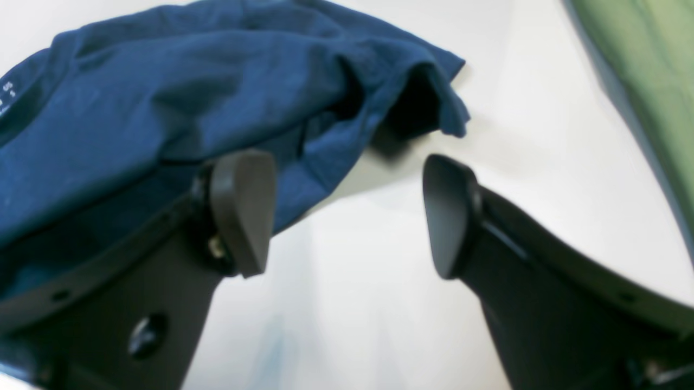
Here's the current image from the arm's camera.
At which pixel can you see any t-shirt, and how far away, in inches? Answer "none" if you can't see it.
(162, 98), 7.0 inches
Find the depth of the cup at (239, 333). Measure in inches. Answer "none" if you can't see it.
none
The spot at pixel (501, 88) to the spot at pixel (213, 257), how far? Measure in inches.
9.0
Depth estimate for the spot at pixel (490, 366), please. Measure in inches.
6.9
